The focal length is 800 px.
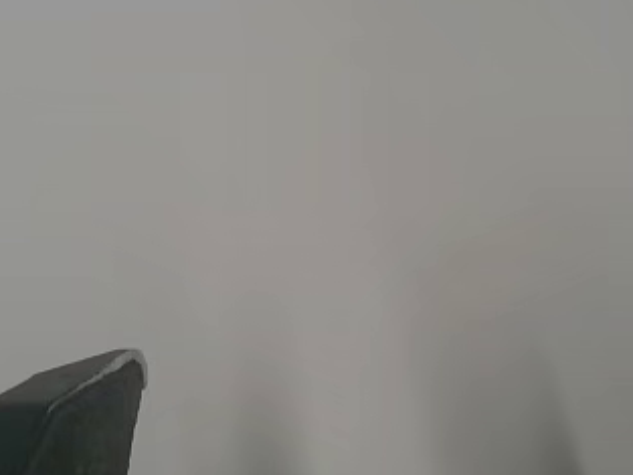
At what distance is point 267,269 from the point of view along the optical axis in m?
0.152

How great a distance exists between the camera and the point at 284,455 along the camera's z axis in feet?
0.437

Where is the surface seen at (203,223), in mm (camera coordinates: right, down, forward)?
(-22, -3, 159)

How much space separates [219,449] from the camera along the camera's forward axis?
135 mm

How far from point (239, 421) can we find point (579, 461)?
5.7 cm

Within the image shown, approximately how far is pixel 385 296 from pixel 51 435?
0.084 meters

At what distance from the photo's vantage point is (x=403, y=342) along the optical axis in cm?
14.1

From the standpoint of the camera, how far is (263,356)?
14.3cm

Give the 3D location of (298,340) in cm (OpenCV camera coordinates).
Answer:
(-0.3, 1.9, 14.4)

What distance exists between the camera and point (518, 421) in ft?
0.428

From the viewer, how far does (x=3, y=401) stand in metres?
0.076

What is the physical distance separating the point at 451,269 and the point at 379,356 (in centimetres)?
2.1

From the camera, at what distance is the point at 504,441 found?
0.129m

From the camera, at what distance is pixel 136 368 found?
10.0 centimetres

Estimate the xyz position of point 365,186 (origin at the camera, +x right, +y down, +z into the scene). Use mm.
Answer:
(10, -10, 158)
